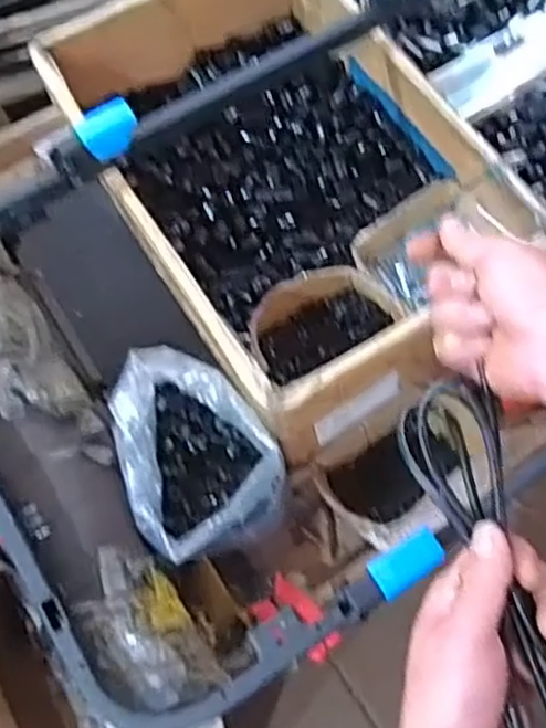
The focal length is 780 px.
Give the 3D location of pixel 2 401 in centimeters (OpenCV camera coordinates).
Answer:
(-23.1, 3.1, 72.1)

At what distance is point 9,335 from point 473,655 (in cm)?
50.6

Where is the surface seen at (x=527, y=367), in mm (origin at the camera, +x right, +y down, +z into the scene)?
(153, 2, 455)

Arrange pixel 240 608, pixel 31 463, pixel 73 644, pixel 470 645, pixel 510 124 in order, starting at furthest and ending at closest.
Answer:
pixel 510 124
pixel 240 608
pixel 31 463
pixel 73 644
pixel 470 645

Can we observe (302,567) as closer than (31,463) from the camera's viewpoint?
No

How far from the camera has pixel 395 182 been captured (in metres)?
0.916

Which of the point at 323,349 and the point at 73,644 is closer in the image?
the point at 73,644

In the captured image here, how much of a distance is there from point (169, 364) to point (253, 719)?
2.609ft

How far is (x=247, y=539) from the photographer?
2.515ft

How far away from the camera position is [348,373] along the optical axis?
28.22 inches

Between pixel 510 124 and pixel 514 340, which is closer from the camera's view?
pixel 514 340

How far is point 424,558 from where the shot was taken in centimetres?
57.7

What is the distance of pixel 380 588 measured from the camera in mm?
572

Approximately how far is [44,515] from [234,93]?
0.579m

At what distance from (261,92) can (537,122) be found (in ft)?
1.140

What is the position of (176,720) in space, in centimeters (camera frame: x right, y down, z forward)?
(-6.6, 25.5, 59.3)

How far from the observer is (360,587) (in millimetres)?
571

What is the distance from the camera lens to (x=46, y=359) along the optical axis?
2.488 feet

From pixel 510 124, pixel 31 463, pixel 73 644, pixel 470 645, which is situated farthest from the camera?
pixel 510 124

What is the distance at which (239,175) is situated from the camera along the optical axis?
972 mm

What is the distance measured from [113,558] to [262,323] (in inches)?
11.37

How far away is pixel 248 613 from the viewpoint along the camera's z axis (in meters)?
0.825

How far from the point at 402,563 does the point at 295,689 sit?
0.833 metres
